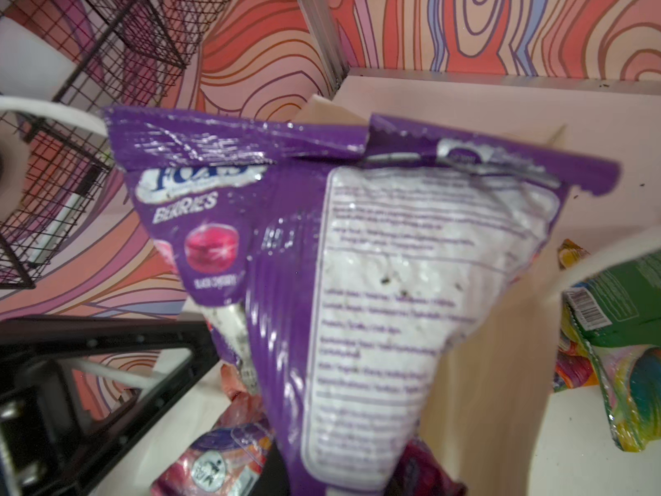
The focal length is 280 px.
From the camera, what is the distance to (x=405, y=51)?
0.509m

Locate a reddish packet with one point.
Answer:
(222, 464)

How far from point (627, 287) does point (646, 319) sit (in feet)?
0.081

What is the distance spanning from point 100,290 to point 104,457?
0.409 metres

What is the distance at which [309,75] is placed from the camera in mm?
575

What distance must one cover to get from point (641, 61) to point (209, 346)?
56.1cm

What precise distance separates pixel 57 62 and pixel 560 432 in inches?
19.93

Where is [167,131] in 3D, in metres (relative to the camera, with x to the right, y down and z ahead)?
(-0.035, -0.024, 0.059)

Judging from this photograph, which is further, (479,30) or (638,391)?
(479,30)

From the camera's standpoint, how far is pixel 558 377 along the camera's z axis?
0.858ft

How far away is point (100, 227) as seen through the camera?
38.0 centimetres

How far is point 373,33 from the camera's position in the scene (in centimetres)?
51.4

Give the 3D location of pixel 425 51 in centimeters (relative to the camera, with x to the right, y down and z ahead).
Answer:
(16.3, -32.2, 49.0)

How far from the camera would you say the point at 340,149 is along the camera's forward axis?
61 mm

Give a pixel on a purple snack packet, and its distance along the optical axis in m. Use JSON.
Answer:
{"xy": [367, 279], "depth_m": 0.055}

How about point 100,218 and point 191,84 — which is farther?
point 191,84

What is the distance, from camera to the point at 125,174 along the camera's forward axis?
0.064m

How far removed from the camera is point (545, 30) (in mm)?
384

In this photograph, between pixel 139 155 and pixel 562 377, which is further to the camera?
pixel 562 377
